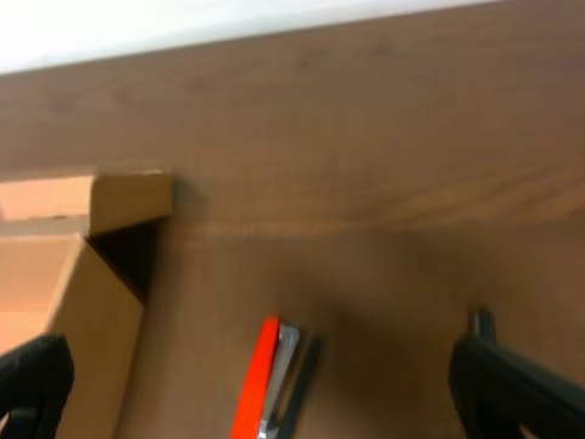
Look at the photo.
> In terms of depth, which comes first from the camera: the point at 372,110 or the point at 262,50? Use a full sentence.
Comparing how far the point at 372,110 and the point at 262,50 are from the camera, the nearer is the point at 372,110.
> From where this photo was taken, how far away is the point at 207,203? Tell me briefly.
The depth of the point at 207,203 is 37.0 centimetres.
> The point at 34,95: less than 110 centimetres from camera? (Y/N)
Y
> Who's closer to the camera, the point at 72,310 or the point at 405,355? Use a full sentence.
Of the point at 72,310 and the point at 405,355, the shallower in depth is the point at 72,310.
